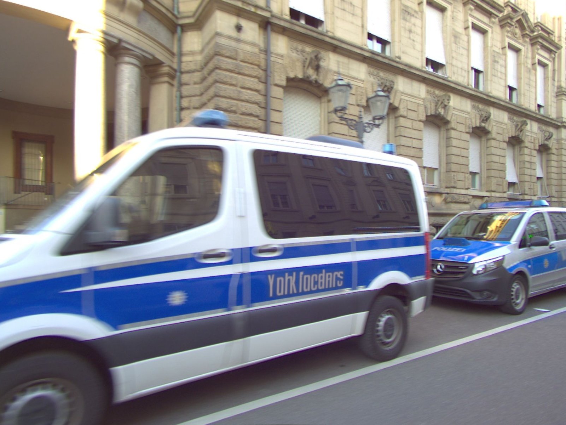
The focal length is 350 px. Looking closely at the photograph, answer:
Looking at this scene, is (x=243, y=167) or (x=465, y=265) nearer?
(x=243, y=167)

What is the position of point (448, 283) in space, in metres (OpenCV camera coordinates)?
(2.86, 1.18, 6.00)

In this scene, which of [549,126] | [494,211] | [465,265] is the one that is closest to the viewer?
[465,265]

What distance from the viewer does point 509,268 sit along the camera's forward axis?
5859mm

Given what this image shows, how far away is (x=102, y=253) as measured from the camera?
2310mm

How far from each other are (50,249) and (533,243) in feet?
25.6

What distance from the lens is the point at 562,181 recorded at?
22.1 meters

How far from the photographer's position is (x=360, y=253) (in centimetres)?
366

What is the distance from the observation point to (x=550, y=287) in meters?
8.14

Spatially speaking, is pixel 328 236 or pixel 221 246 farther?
pixel 328 236

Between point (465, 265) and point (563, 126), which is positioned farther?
point (563, 126)

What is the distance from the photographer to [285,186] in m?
3.24

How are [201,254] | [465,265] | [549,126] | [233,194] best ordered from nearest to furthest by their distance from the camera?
[201,254]
[233,194]
[465,265]
[549,126]

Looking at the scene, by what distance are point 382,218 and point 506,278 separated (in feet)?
10.7

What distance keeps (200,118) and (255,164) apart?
0.59 metres

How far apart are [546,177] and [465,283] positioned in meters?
20.8

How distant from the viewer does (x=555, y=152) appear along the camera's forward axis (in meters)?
21.9

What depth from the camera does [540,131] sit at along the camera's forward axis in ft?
68.3

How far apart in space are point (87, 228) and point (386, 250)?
2.96 meters

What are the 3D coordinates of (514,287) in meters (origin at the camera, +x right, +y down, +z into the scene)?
(4.03, 1.26, 6.04)

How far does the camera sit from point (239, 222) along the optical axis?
9.55 feet

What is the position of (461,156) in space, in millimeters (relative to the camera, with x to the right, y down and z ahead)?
(8352, -2535, 16337)

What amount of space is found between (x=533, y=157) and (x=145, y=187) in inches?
1007
